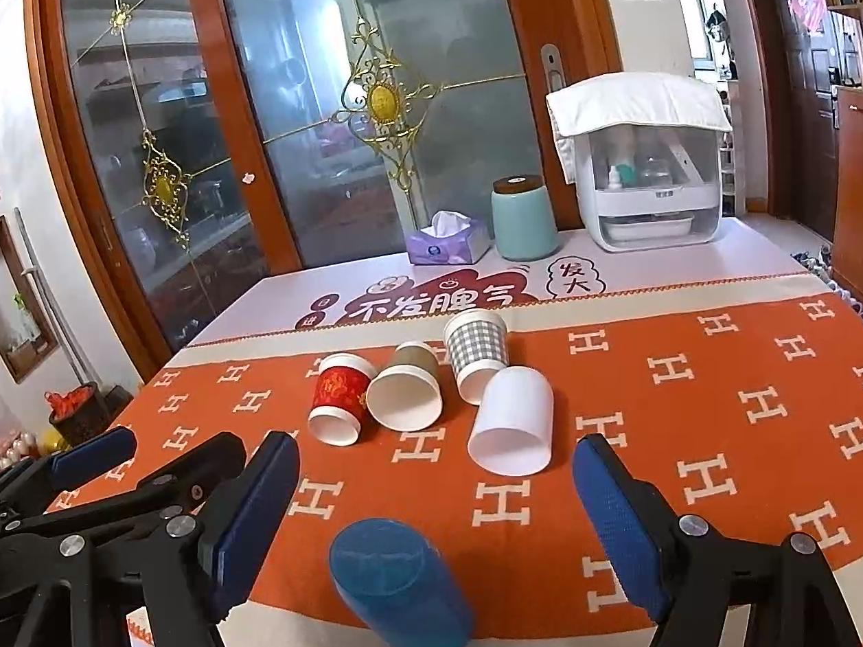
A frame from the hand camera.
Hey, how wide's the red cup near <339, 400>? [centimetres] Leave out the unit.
5.5
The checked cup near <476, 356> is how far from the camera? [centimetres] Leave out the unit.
42.4
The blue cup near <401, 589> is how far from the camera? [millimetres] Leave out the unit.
179
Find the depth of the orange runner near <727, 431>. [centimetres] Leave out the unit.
31.6
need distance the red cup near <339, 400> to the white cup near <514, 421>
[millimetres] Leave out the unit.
182
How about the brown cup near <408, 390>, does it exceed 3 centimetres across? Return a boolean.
True
